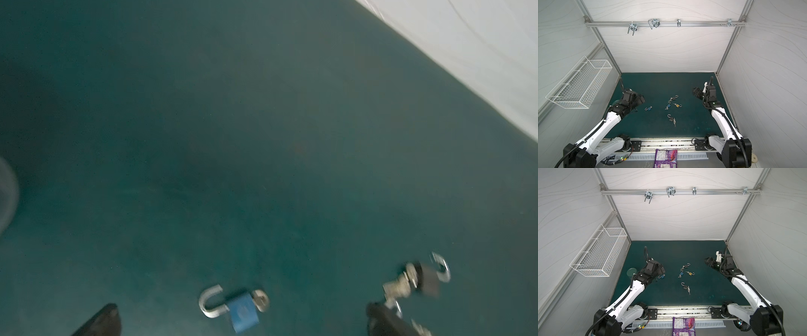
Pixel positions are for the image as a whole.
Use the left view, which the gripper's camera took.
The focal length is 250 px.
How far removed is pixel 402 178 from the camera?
15.22 inches

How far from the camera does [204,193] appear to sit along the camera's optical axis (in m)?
0.254

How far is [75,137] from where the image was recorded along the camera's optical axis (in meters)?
0.215

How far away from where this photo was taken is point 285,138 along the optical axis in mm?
316

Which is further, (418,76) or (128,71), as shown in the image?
(418,76)

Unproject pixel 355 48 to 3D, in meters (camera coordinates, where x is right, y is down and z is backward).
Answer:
(0.132, -0.175, -0.420)

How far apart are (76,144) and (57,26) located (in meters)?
0.119

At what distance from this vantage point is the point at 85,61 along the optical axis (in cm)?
23.6

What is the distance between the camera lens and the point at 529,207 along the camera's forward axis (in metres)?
0.508

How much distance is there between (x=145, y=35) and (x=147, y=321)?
27.1 centimetres

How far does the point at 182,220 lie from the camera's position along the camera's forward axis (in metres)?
0.237

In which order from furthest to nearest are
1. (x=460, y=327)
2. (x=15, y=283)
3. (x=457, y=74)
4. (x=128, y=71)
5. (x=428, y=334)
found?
(x=457, y=74), (x=460, y=327), (x=428, y=334), (x=128, y=71), (x=15, y=283)

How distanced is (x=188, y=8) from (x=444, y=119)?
0.441 meters

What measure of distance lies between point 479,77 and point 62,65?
661 millimetres

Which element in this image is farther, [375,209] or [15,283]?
[375,209]

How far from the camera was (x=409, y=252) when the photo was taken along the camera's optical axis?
354 millimetres

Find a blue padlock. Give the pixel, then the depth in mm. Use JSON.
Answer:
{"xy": [243, 313], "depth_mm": 229}

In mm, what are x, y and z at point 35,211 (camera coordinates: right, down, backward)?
(-192, 34, -187)
